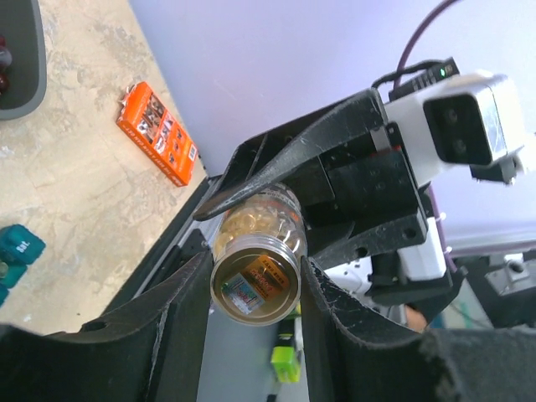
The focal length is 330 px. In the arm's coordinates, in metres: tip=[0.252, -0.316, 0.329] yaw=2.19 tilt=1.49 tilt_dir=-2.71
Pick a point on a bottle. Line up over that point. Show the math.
Bottle: pixel (260, 249)
Going straight down, the gripper lands at: (255, 257)
Error right in the picture ≈ -0.010 m
Error up in the picture ≈ 0.000 m
Picture right, in the arm's axes = (cos(yaw), sin(yaw)) = (cos(2.19), sin(2.19)) = (-0.580, 0.814)
Picture up, in the arm's axes = (-sin(yaw), cos(yaw)) = (-0.814, -0.580)
Move = error right × picture right + error up × picture up = -0.010 × (-0.580, 0.814) + 0.000 × (-0.814, -0.580) = (0.006, -0.008) m
Target = tip + move = (0.252, -0.316) + (0.006, -0.008) = (0.258, -0.324) m
Length of the move = √(0.006² + (-0.008)²) = 0.010 m
Lined up before the move (within 0.02 m)? 0.010 < 0.02, so yes
